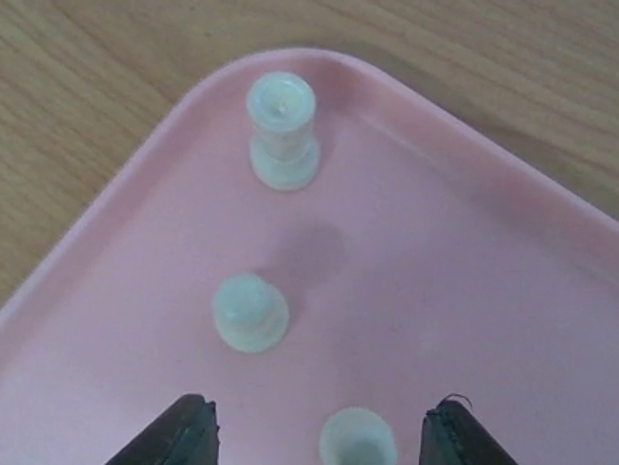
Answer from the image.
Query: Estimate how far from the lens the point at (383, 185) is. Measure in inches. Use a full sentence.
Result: Along the camera's viewing axis, the point at (383, 185) is 5.9 inches out.
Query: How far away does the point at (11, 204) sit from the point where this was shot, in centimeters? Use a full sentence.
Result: The point at (11, 204) has a depth from the camera of 15.1 centimeters.
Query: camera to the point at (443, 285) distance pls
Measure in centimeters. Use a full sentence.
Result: In camera coordinates, the point at (443, 285) has a depth of 14.3 centimeters.
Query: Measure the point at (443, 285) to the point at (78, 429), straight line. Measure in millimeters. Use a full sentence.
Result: A straight line from the point at (443, 285) to the point at (78, 429) would be 87 millimeters long.
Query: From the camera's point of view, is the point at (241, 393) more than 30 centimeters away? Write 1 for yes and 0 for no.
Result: 0
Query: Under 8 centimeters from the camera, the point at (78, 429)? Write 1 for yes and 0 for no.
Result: 0
